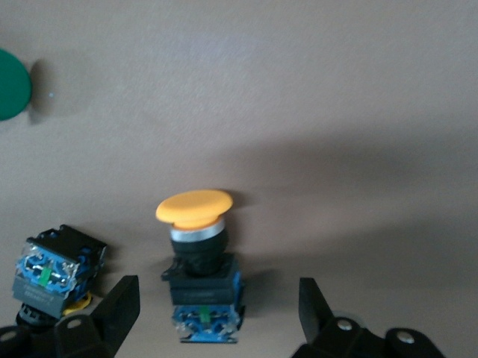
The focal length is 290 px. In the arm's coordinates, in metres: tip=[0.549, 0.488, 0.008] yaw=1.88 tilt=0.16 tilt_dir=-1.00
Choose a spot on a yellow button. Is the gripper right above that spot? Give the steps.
Yellow button: pixel (196, 257)
Spot straight below the gripper: (221, 285)
Offset right in the image ~ -0.008 m
Offset up in the image ~ 0.024 m
Image right, in the arm's axes = (cos(yaw), sin(yaw)) = (cos(1.88), sin(1.88)) = (-0.304, 0.953)
Image up, in the arm's axes = (-sin(yaw), cos(yaw)) = (-0.953, -0.304)
Move = offset right * image right + offset up * image up = -0.008 * (-0.304, 0.953) + 0.024 * (-0.953, -0.304) = (-0.020, -0.015) m
Target = tip + move = (0.549, 0.488) + (-0.020, -0.015) = (0.529, 0.473) m
Distance to move = sqrt((-0.020)**2 + (-0.015)**2) = 0.025 m
Lined up (within 0.02 m)? 0.025 >= 0.02, so no
